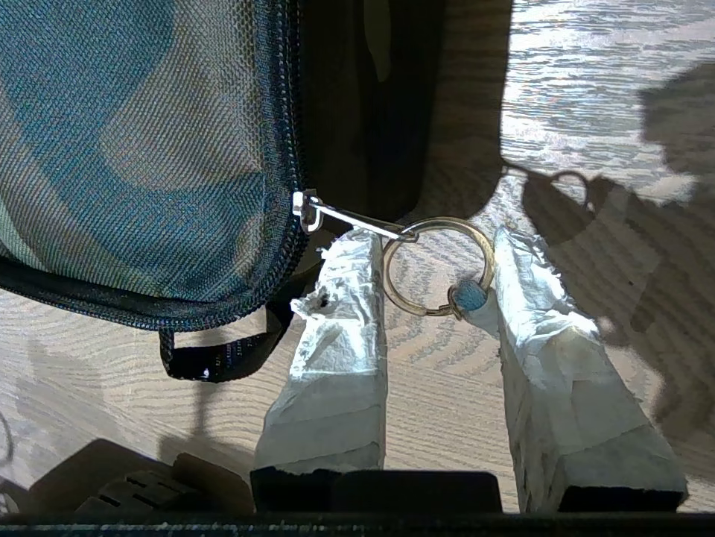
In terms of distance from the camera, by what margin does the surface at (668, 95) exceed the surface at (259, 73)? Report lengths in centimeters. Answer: 9.4 centimeters
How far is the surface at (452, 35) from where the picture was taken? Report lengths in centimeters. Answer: 25.2 centimeters
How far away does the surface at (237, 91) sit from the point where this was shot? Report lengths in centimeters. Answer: 12.5 centimeters
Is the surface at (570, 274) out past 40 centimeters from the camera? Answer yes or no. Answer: No
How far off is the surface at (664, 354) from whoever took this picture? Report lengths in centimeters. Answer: 25.0 centimeters
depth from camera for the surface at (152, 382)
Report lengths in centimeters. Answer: 43.7 centimeters
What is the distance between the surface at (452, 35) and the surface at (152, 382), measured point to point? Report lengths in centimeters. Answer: 37.0 centimeters
